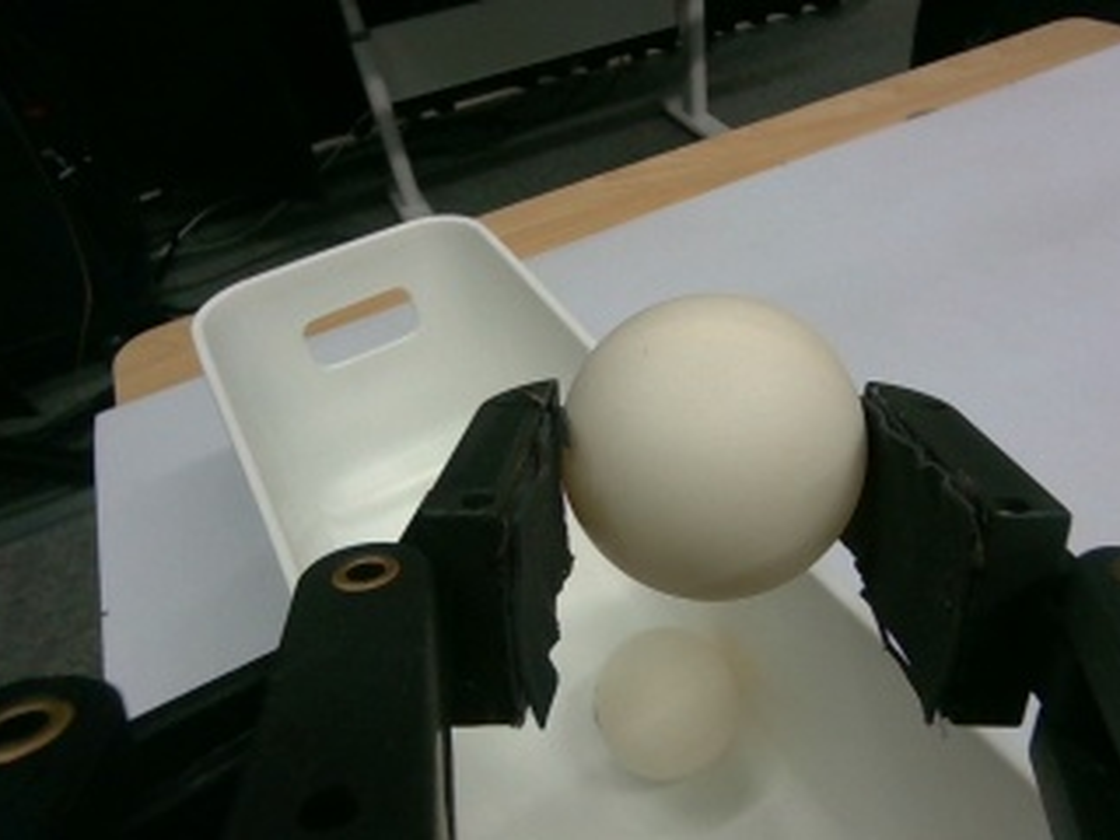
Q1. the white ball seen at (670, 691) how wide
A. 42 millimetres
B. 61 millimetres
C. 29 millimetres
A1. A

